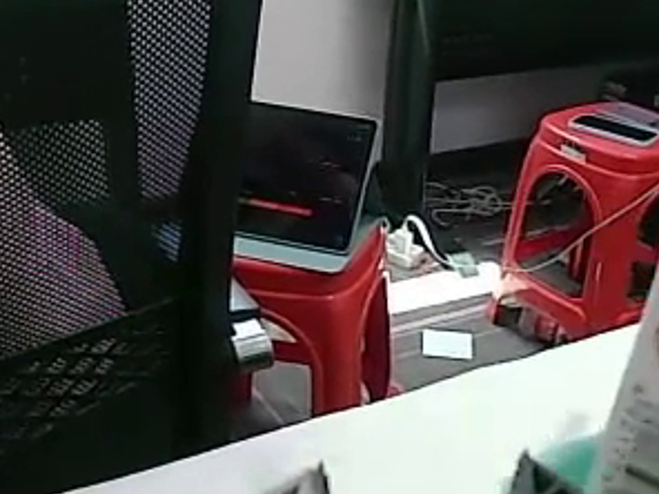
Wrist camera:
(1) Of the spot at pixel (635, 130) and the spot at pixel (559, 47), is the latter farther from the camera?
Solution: Yes
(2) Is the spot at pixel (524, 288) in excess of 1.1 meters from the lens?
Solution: Yes
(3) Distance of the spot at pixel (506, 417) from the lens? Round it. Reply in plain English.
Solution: The spot at pixel (506, 417) has a depth from the camera of 0.5 meters.
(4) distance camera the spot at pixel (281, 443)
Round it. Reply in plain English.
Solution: The distance between the lens and the spot at pixel (281, 443) is 0.5 meters.
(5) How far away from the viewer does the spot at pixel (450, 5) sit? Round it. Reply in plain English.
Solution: The spot at pixel (450, 5) has a depth from the camera of 2.3 meters.
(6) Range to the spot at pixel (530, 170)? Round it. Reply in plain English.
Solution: The image puts the spot at pixel (530, 170) at a depth of 2.1 meters.
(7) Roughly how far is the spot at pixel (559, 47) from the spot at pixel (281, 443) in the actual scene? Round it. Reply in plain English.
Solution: distance from the spot at pixel (559, 47) to the spot at pixel (281, 443) is roughly 2.1 meters
